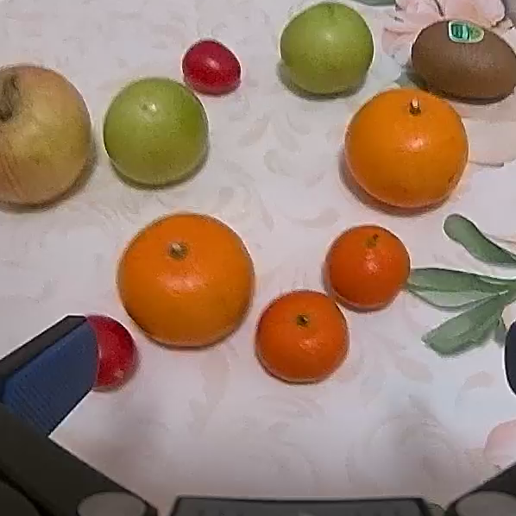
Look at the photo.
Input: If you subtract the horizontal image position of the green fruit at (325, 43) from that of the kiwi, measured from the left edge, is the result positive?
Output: yes
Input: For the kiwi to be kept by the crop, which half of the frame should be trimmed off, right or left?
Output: left
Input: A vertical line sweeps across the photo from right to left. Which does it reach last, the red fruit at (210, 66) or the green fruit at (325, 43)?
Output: the red fruit
